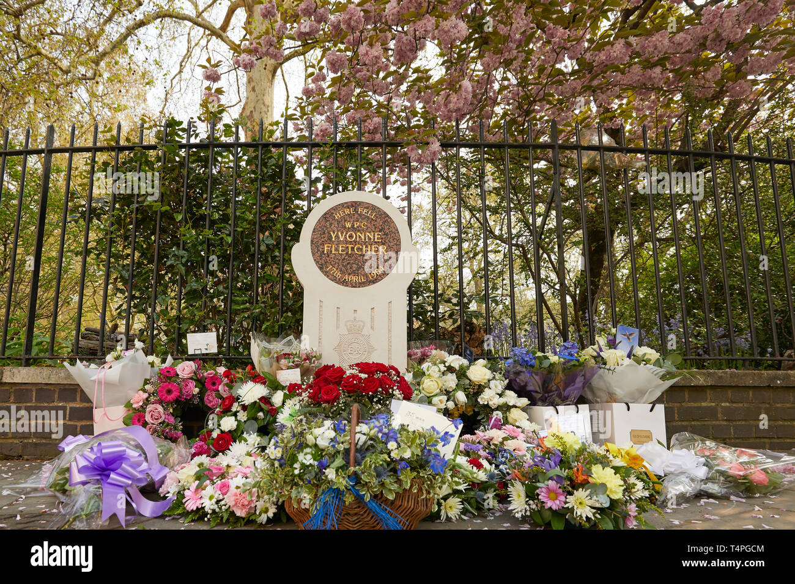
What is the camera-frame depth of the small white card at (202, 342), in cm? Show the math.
Edges: (187, 342), (217, 343)
Real size across the line of sight: about 23.8 cm
Size in pixels = sqrt((217 - 187)^2 + (343 - 342)^2) = 30 px
Focal length: about 500 px
Depth = focal length * real size / size in pixels = 500 * 23.8 / 30 = 396.7 cm
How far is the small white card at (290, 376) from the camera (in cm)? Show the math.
Edges: (276, 377), (301, 377)
Real size across the line of sight: about 16.0 cm
Size in pixels = 301 - 276 = 25 px
Depth = focal length * real size / size in pixels = 500 * 16.0 / 25 = 320.0 cm
